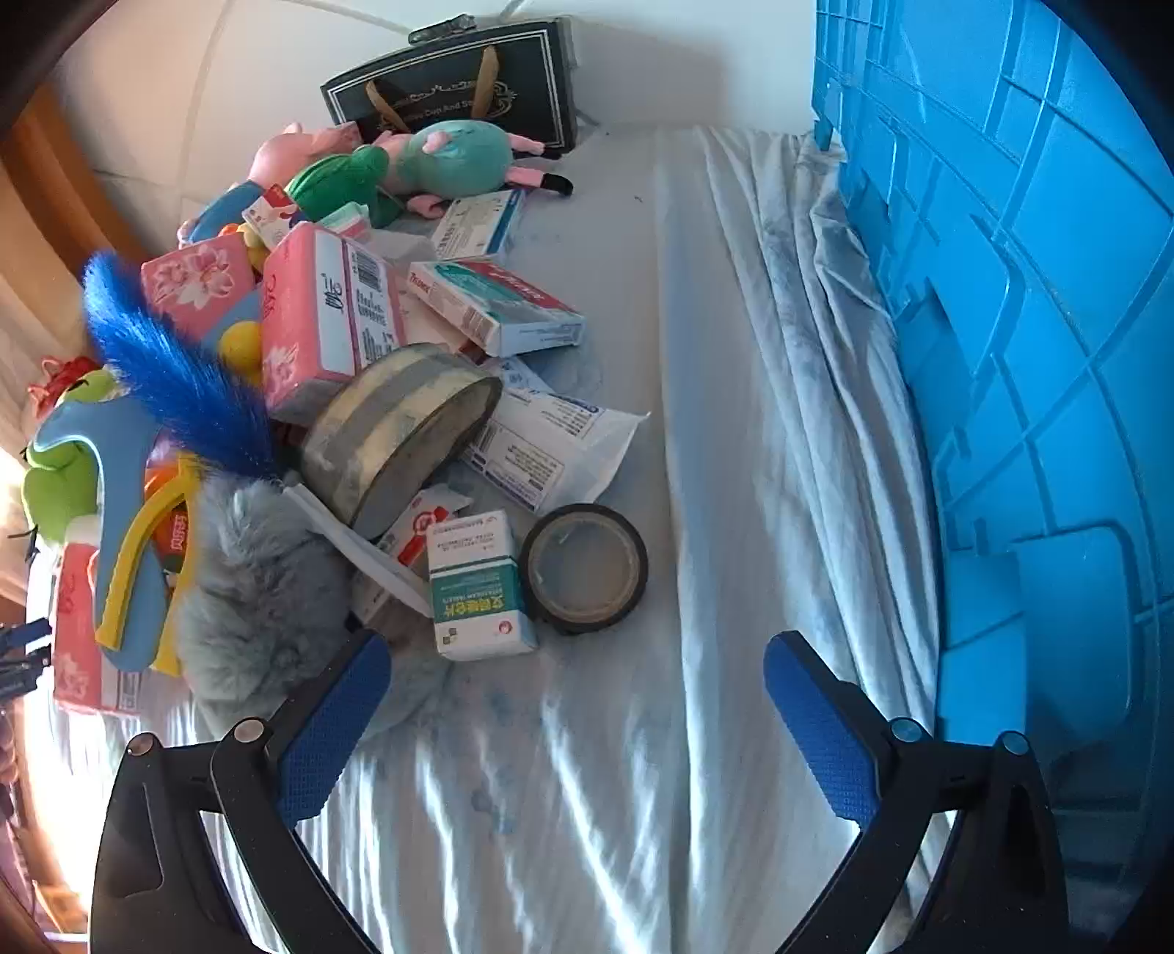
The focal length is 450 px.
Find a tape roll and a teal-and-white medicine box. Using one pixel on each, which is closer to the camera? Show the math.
Tape roll: pixel (584, 569), depth ≈ 20.0 cm
Teal-and-white medicine box: pixel (474, 588), depth ≈ 17.7 cm
Compare the depths: 17.7 < 20.0
Closer: teal-and-white medicine box
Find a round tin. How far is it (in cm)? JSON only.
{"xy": [400, 434], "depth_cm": 17.9}
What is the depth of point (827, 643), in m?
0.172
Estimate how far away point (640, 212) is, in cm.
32.8
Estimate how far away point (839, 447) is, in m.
0.205
